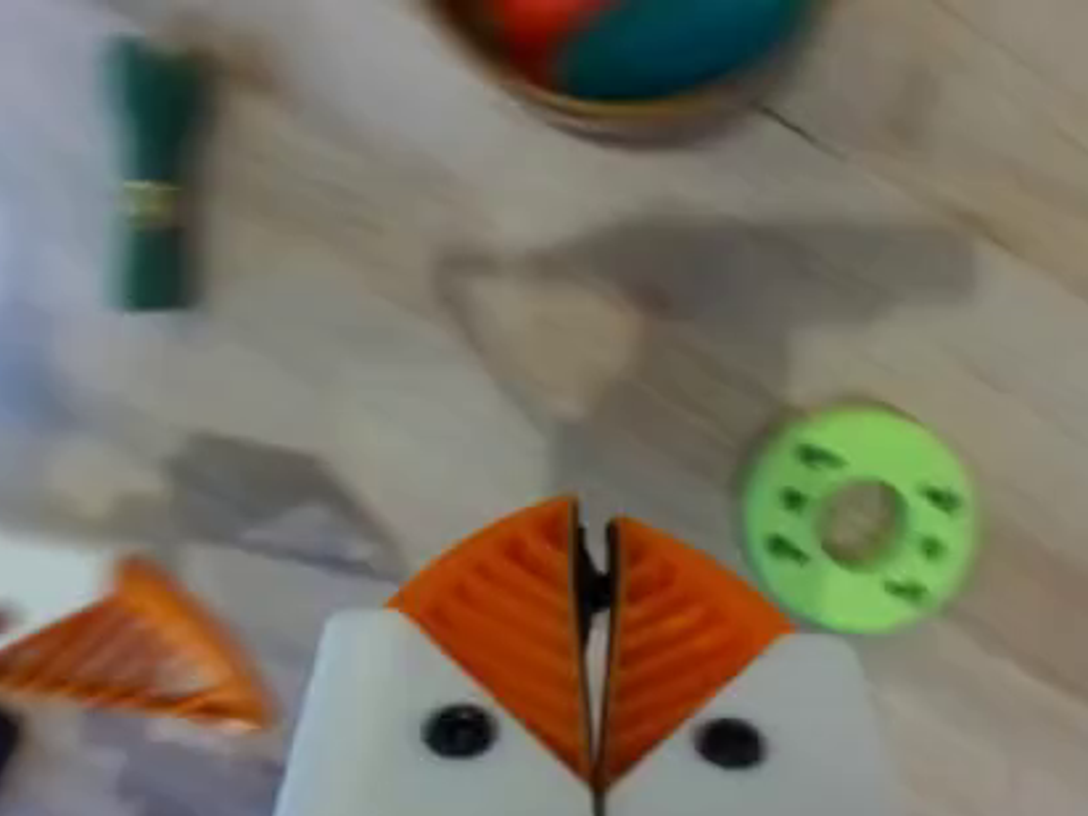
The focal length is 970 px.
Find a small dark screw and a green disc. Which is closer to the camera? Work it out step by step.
Small dark screw: pixel (458, 730), depth ≈ 13.6 cm
Green disc: pixel (851, 447), depth ≈ 37.8 cm
Comparison: 13.6 < 37.8
Answer: small dark screw
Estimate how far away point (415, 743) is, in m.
0.13
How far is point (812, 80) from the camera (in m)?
0.37
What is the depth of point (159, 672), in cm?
24.7
